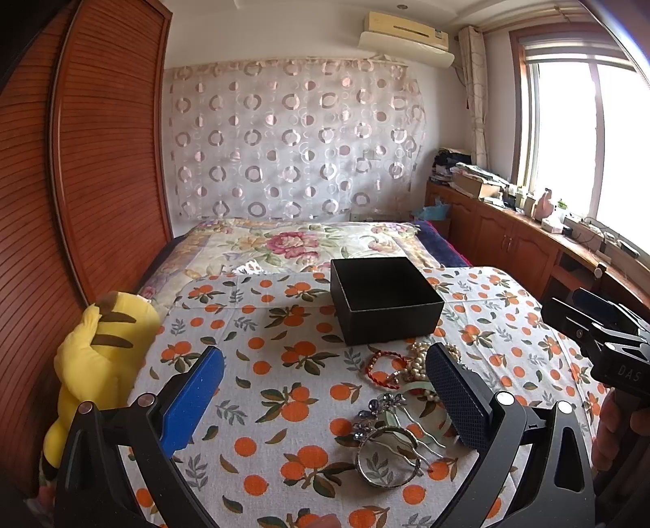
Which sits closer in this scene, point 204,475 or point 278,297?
point 204,475

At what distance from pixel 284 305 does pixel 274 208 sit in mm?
1887

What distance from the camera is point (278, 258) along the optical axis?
1110 mm

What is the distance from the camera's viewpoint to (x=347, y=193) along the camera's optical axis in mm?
2126

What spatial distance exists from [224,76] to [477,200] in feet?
7.28

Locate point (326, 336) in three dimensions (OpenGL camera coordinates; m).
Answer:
(0.002, -0.078, -0.318)

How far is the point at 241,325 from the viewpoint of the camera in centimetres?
32.9

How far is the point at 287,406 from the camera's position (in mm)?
227

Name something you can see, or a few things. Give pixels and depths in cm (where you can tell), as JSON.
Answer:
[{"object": "purple flowered hair comb", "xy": [386, 410], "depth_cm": 22.4}, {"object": "silver bangle", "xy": [386, 459]}]

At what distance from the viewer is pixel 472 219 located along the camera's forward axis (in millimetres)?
1595

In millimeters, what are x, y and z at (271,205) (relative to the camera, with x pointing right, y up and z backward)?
(-459, 615, -2090)

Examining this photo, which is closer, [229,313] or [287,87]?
[229,313]

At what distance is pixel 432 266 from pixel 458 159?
1417mm

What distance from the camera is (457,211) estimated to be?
1.76 meters

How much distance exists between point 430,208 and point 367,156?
702 mm

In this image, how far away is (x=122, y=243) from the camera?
2.453 feet

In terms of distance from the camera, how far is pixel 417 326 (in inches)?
11.88

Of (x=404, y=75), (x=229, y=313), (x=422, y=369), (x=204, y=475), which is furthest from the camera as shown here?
(x=404, y=75)
